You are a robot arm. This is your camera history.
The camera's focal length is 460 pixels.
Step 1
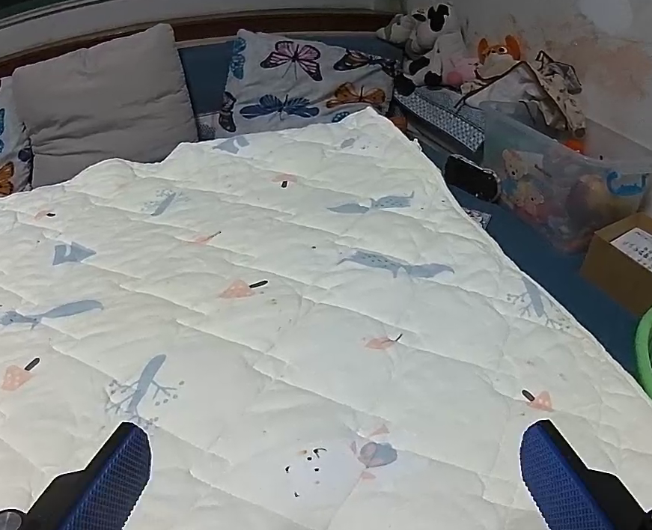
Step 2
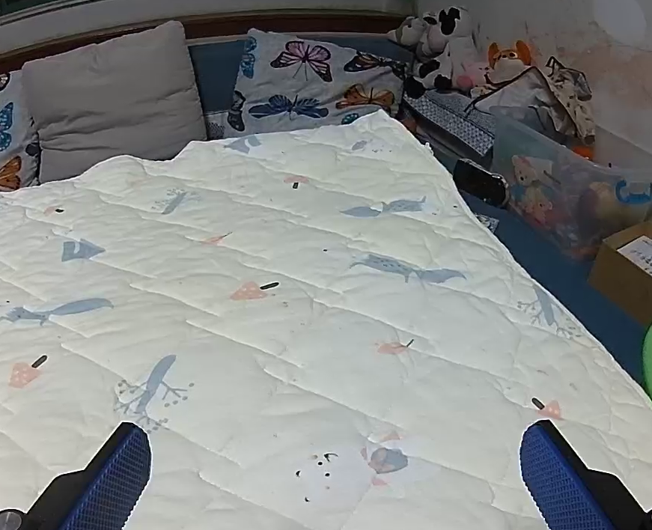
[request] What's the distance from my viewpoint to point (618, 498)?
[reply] About 6.5 cm.
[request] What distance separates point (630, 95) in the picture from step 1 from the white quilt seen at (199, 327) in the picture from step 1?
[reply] About 117.6 cm.
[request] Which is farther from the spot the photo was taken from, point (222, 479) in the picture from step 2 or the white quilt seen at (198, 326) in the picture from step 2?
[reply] The white quilt seen at (198, 326) in the picture from step 2.
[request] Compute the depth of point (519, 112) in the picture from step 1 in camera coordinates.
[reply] About 115.7 cm.
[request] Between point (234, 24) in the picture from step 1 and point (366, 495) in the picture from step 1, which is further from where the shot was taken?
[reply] Point (234, 24) in the picture from step 1.
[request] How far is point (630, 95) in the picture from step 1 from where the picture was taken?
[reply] About 93.8 cm.
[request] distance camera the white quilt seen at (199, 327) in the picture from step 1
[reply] About 30.7 cm.
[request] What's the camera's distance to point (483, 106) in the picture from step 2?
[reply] About 129.0 cm.
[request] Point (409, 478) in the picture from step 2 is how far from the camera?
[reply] About 21.5 cm.
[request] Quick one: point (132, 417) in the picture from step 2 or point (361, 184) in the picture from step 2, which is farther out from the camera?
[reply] Point (361, 184) in the picture from step 2.
